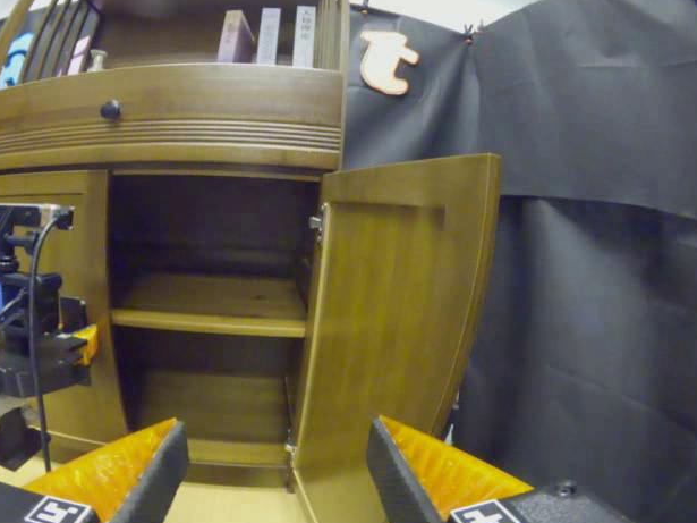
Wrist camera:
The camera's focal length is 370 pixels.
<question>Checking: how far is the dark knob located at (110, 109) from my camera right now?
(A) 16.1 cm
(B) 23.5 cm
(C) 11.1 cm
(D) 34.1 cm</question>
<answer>D</answer>
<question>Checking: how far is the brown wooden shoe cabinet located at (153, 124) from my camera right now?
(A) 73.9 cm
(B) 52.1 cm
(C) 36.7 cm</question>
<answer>C</answer>
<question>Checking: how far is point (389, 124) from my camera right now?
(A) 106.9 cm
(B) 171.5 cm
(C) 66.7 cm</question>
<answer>A</answer>
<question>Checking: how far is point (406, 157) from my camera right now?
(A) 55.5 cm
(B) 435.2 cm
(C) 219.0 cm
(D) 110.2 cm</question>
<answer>D</answer>
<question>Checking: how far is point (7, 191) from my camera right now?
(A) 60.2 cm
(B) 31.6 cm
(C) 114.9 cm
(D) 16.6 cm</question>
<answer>B</answer>
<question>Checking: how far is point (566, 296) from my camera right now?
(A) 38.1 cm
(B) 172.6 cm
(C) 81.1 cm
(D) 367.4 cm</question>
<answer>C</answer>
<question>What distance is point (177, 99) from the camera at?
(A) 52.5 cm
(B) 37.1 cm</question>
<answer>B</answer>
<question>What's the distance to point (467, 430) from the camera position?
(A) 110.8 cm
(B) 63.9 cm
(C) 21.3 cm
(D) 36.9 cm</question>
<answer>A</answer>
